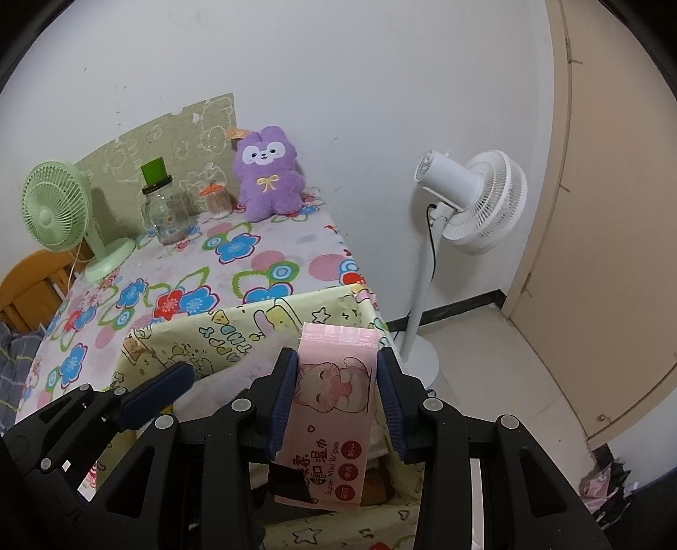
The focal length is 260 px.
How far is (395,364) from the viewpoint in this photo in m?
0.104

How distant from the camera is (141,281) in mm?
392

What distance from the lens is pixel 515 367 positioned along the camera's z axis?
94.2 cm

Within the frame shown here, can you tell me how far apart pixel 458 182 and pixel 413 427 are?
59.1 cm

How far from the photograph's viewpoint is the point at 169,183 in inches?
16.67

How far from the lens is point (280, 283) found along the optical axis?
34.8 centimetres

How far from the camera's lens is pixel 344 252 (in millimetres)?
395

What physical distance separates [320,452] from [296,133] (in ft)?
2.076

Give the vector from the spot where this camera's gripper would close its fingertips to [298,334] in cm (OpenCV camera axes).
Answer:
(-2.9, -0.4, 6.2)

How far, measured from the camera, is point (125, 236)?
55.8 cm

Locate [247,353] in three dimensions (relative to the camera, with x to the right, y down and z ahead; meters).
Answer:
(-0.067, 0.048, 0.184)

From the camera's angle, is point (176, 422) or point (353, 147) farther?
point (353, 147)

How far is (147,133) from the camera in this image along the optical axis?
419 mm

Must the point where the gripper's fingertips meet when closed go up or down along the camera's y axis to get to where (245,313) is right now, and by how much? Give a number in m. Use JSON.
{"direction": "up", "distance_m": 0.020}

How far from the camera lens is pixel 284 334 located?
0.185 meters

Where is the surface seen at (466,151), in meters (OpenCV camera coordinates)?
(0.401, -0.426, 0.646)

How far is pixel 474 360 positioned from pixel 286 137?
110.4 centimetres

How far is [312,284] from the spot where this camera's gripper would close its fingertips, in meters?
0.218

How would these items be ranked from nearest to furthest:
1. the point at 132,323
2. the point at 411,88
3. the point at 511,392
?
the point at 132,323, the point at 411,88, the point at 511,392

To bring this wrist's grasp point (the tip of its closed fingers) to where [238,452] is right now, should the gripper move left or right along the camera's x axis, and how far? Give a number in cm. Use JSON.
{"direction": "left", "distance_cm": 2.8}

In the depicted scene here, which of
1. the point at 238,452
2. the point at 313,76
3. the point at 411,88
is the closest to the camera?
the point at 238,452

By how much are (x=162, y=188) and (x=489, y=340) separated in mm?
1348

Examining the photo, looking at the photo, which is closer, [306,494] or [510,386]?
[306,494]

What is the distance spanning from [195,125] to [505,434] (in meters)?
0.699

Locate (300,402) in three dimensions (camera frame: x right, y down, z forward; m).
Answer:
(-0.016, 0.051, 0.110)

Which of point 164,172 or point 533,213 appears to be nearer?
point 164,172

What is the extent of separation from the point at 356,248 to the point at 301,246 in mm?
401
